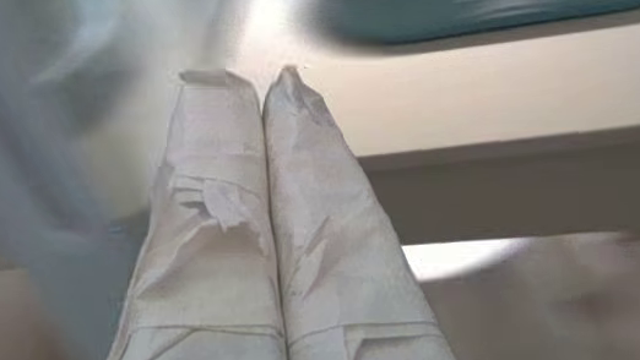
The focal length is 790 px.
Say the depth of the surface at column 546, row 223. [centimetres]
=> 59.9cm.
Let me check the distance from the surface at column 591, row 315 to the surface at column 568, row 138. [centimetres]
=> My estimate is 55.1cm.
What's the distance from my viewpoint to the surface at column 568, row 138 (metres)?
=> That's 0.542m.
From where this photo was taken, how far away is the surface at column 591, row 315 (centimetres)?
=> Approximately 103.3cm.
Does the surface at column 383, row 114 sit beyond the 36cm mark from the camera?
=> yes
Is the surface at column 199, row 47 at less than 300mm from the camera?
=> no
